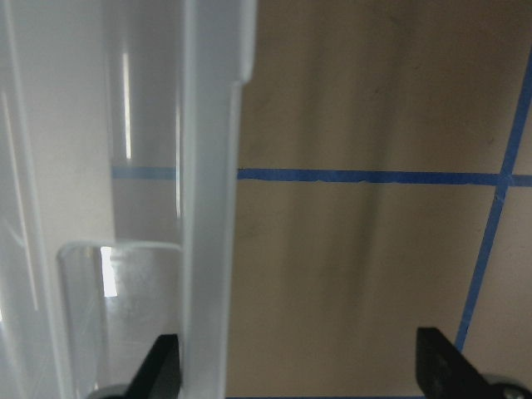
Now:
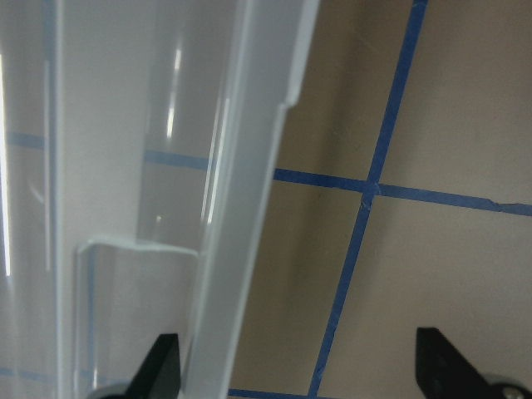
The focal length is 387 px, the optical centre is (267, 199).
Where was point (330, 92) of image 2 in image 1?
[463, 90]
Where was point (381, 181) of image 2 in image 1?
[514, 172]
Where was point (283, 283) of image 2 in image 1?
[415, 285]
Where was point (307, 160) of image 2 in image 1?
[440, 160]
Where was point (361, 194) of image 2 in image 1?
[494, 188]
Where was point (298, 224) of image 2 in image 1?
[431, 224]
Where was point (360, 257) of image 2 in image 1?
[493, 250]
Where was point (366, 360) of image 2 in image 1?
[499, 353]
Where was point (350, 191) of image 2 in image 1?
[483, 186]
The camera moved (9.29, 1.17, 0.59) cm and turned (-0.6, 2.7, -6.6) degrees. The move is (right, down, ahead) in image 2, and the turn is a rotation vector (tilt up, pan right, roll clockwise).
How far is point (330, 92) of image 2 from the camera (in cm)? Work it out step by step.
Match in image 1: (463, 90)
Lens distortion: small
Without the rotation = (463, 90) rotated by (0.6, -2.7, 6.6) degrees = (452, 110)
Shift in x = 452 - 330 = 122 px
Pixels from centre = 452 - 267 = 185 px
Depth = (focal length * move right - pixels from centre * move ahead) / shift = (387 * 9.29 - 185 * 0.59) / 122 = (3595.23 - 109.15) / 122 = 3486.08 / 122 = 28.6 cm
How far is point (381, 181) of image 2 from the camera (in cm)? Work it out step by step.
Match in image 1: (514, 172)
Lens distortion: small
Without the rotation = (514, 172) rotated by (0.6, -2.7, 6.6) degrees = (491, 196)
Shift in x = 491 - 381 = 110 px
Pixels from centre = 491 - 267 = 224 px
Depth = (focal length * move right - pixels from centre * move ahead) / shift = (387 * 9.29 - 224 * 0.59) / 110 = (3595.23 - 132.16) / 110 = 3463.07 / 110 = 31.5 cm
